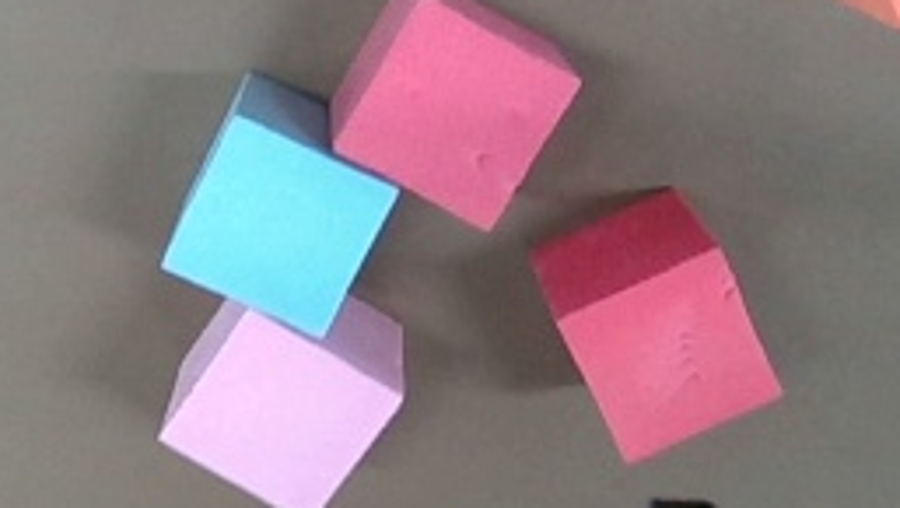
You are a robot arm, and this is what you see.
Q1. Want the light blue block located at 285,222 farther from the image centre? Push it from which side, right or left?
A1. right

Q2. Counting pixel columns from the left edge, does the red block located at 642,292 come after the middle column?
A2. yes

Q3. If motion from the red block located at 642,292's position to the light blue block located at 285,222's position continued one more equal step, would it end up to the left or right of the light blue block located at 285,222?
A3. left

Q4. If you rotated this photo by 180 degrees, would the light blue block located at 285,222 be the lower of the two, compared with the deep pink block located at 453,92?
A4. no

